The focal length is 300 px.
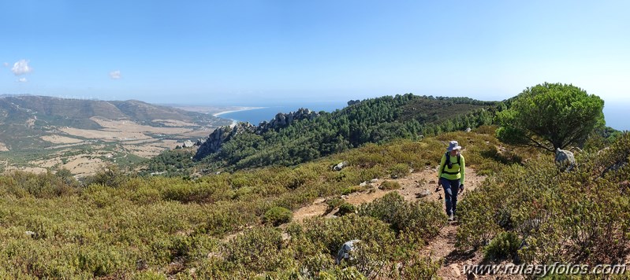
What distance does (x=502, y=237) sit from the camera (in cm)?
553

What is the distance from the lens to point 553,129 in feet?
57.9

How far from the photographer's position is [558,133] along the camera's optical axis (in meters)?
17.6

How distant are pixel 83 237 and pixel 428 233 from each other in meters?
9.84

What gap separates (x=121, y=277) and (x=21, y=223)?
6925 mm

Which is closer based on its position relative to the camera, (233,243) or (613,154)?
(233,243)

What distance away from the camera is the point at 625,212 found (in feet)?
15.9

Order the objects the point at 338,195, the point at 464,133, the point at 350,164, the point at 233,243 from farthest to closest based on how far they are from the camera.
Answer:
1. the point at 464,133
2. the point at 350,164
3. the point at 338,195
4. the point at 233,243

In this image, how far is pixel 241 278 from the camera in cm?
514

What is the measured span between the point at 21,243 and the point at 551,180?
1424 centimetres

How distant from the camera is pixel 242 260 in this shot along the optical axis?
6203mm

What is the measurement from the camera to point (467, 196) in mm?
8633

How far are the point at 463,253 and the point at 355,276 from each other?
324 centimetres

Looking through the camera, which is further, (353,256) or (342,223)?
(342,223)

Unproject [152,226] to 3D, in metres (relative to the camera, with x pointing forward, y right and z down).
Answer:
(10.02, -5.47, 2.93)

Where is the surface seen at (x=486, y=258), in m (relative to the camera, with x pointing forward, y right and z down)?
(5.60, 3.23, 2.23)

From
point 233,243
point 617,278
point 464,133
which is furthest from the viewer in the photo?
point 464,133

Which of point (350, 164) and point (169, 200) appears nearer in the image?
point (169, 200)

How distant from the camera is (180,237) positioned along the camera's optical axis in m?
8.19

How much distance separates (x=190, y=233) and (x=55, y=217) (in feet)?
18.1

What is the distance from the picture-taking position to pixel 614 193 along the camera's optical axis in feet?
19.5

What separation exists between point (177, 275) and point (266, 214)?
5.33 metres

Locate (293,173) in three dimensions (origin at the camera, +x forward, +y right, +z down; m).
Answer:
(19.12, -1.37, 2.15)
